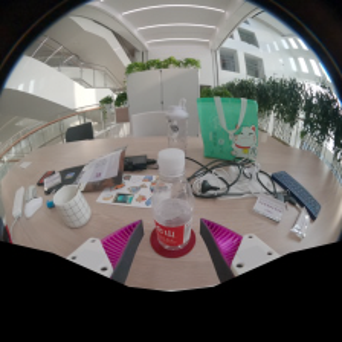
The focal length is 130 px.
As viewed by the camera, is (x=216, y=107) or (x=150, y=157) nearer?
(x=216, y=107)

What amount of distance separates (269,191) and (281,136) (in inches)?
111.91

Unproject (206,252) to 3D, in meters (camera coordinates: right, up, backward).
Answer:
(0.064, -0.150, -0.203)

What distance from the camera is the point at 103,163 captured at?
0.46 metres

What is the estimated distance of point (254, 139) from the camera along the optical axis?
430 millimetres

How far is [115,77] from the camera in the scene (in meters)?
4.41

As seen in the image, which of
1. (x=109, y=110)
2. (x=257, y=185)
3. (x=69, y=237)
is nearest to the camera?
(x=69, y=237)

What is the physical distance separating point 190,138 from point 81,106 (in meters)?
4.16

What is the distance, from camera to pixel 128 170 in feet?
1.53

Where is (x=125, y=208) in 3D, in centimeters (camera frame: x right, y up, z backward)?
(-11.4, -9.4, -30.8)

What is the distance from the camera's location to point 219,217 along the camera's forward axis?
0.28 m

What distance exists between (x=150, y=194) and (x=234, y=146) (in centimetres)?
36.2

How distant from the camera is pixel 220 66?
15.844ft

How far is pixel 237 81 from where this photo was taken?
126.28 inches

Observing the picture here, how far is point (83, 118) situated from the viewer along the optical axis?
3.36 m

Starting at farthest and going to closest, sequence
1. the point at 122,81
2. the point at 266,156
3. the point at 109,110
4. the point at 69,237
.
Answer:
the point at 122,81 > the point at 109,110 > the point at 266,156 > the point at 69,237

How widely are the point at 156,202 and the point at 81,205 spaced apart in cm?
20.4

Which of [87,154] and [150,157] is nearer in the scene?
[150,157]

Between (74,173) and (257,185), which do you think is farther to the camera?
(74,173)

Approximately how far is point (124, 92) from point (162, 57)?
5001 millimetres

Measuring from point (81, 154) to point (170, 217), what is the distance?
2.371 ft

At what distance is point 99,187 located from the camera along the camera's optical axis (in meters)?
0.36

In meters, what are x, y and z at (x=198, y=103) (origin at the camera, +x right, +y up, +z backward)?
(0.106, 0.260, -0.463)
